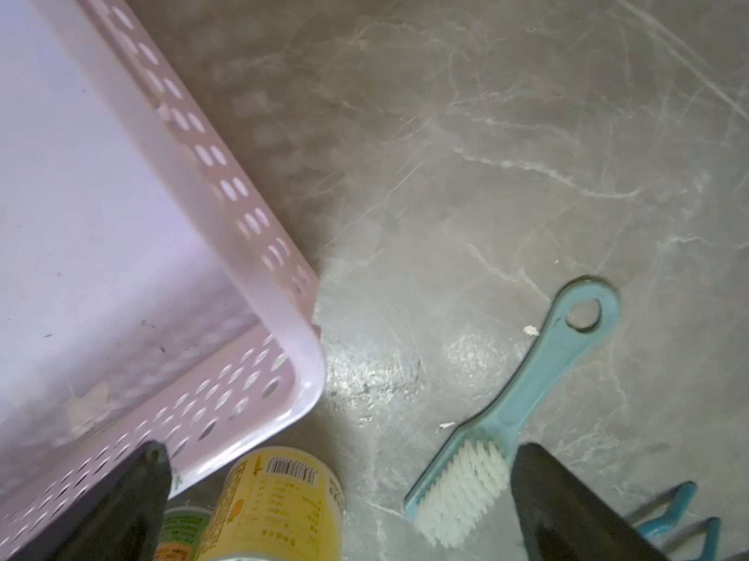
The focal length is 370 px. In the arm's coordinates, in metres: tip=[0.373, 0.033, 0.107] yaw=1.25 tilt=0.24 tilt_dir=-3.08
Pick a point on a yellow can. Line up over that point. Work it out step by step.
Yellow can: pixel (273, 531)
Where the gripper would land: (351, 304)
Offset right in the picture ≈ -0.032 m
Offset up in the picture ≈ -0.083 m
Picture right, in the arm's axes = (cos(yaw), sin(yaw)) = (cos(1.25), sin(1.25)) = (0.315, 0.949)
Picture up, in the arm's axes = (-sin(yaw), cos(yaw)) = (-0.949, 0.315)
Move = offset right × picture right + offset up × picture up = -0.032 × (0.315, 0.949) + (-0.083) × (-0.949, 0.315) = (0.069, -0.057) m
Goal = tip + move = (0.373, 0.033) + (0.069, -0.057) = (0.442, -0.024) m
Length of the move = √(0.069² + (-0.057)²) = 0.089 m
Lined up to begin with (within 0.02 m)? 0.089 ≥ 0.02, so no
